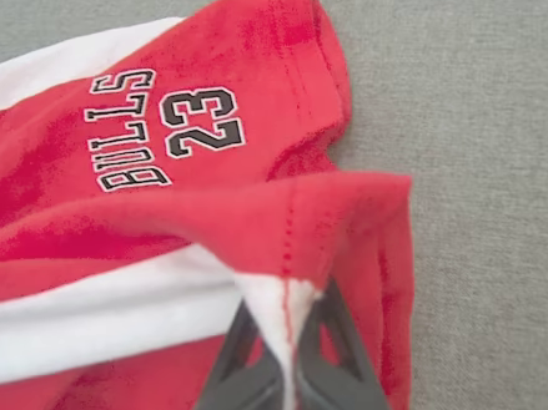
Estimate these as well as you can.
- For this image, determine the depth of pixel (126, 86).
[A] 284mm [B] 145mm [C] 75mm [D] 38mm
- A
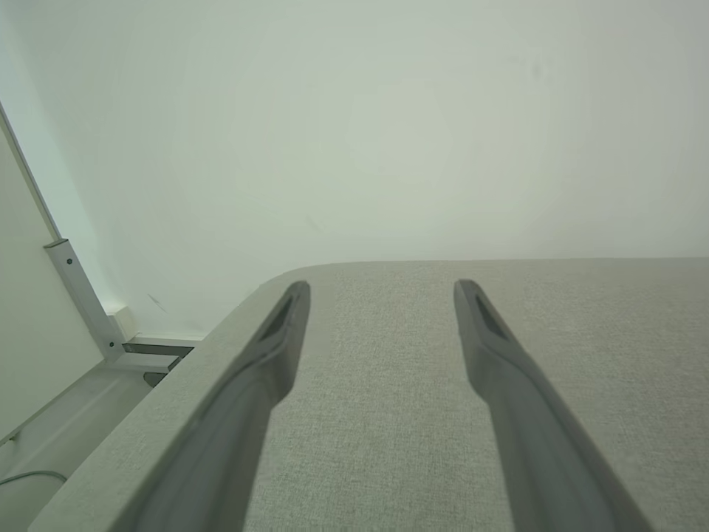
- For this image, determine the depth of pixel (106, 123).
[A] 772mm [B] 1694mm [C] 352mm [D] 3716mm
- A
